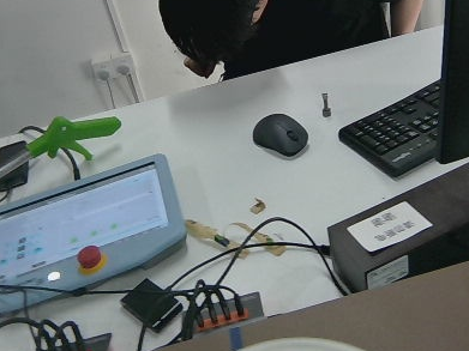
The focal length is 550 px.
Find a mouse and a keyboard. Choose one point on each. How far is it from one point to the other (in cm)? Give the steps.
Mouse: at (278, 133), depth ≈ 89.4 cm
Keyboard: at (396, 137), depth ≈ 84.5 cm
Difference across the image ≈ 17.6 cm
Depth difference = 89.4 − 84.5 = 4.9 cm
Distance = √(difference across the image² + depth difference²) = √(17.6² + 4.9²) = 18.3 cm
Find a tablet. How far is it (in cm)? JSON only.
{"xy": [71, 237], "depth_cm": 76.9}
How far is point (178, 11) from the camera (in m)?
0.840
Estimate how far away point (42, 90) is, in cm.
237.7
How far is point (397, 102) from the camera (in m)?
0.928
